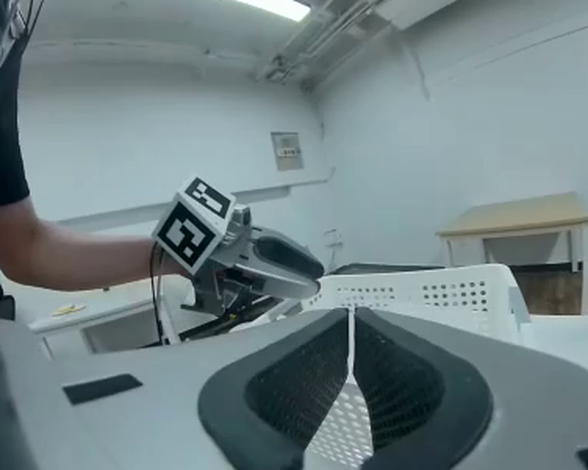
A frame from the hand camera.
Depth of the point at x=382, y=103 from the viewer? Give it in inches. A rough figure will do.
Looks like 101 in.
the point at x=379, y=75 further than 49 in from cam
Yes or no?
yes
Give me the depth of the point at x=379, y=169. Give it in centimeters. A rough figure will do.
I'd say 289 cm.
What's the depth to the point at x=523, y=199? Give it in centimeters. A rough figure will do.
I'd say 158 cm.
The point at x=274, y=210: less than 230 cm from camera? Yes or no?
no
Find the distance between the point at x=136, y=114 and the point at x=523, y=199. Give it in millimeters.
Somewhere around 4119 mm.
